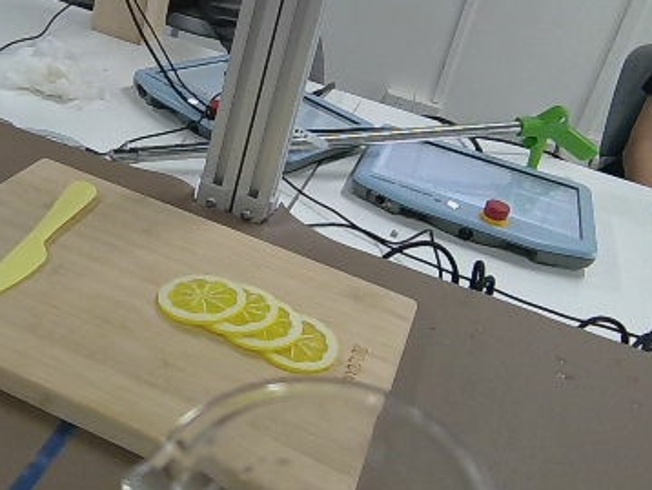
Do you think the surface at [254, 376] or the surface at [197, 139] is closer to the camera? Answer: the surface at [254, 376]
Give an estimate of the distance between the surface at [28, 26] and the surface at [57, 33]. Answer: 48 mm
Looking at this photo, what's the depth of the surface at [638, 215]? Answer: 1240 mm
